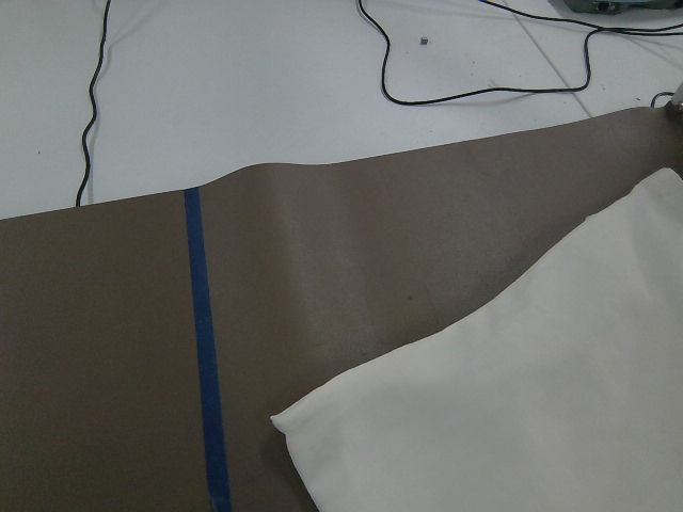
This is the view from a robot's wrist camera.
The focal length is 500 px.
Camera distance of the surface at (504, 95), in meters?
0.555 meters
Would the surface at (368, 449) be more than 0.36 meters from the camera in this shot?
No
Depth estimate for the surface at (53, 368), please. (in meters)
0.270 meters
Guess how far the surface at (600, 352) is from the lens. (in meters)
0.276 meters
Please verify whether the lens is less than 0.65 meters from the surface at (140, 392).
Yes
